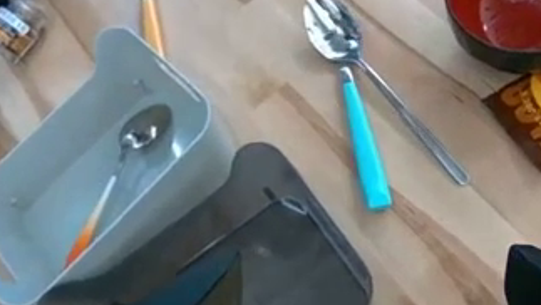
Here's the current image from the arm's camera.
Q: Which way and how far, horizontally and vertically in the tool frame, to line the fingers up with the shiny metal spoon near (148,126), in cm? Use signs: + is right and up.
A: (-17.0, -6.3)
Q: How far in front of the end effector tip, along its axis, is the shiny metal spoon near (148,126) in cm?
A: 35.9
